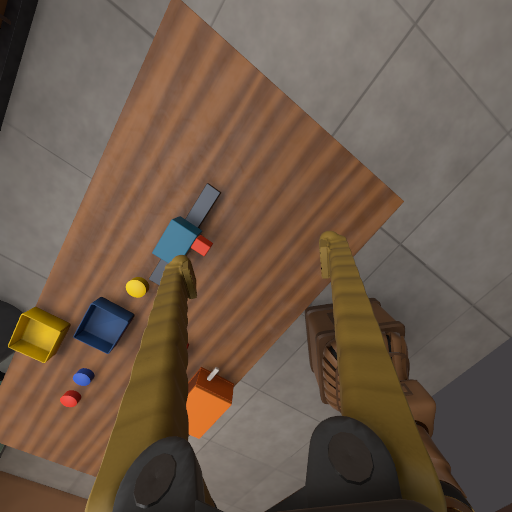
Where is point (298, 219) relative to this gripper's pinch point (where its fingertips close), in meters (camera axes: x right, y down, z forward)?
(0.100, -0.090, 0.249)

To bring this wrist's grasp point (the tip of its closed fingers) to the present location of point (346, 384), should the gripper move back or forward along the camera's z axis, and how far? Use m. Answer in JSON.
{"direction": "back", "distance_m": 0.167}

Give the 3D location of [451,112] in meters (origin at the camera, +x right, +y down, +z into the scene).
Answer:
(1.072, -0.787, 1.124)

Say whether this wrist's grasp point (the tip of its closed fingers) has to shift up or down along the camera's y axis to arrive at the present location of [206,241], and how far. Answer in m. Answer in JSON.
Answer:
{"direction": "up", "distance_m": 0.033}

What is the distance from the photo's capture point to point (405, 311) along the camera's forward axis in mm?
1529

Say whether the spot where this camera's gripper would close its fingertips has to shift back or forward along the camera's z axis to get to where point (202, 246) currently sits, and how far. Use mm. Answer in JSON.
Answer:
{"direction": "forward", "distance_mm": 164}

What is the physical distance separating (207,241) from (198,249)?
0.026m

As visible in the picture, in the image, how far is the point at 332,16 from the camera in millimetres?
990

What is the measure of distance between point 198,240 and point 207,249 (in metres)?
0.024

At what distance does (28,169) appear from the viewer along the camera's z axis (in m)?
1.191

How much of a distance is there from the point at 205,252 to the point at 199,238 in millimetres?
30

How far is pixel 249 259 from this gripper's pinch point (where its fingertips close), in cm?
28.1

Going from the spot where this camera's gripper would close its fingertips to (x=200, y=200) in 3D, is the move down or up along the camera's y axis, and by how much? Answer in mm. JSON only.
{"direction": "up", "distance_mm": 126}

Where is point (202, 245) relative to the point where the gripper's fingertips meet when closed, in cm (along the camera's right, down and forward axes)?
(-10.4, -2.4, 16.4)

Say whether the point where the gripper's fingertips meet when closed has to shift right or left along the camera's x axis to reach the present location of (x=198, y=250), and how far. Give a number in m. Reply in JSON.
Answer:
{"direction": "left", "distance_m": 0.112}

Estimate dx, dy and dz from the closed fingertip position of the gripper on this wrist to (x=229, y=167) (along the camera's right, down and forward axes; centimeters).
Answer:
(-5.7, -19.7, 21.2)

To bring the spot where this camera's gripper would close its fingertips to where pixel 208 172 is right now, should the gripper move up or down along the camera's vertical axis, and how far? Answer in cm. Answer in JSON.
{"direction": "up", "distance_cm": 18.7}

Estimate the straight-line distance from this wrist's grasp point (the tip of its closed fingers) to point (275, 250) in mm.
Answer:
278

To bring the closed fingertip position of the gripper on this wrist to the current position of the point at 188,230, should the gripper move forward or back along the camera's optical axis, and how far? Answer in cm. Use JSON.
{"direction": "forward", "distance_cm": 18.9}

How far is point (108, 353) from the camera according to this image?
1.834 feet
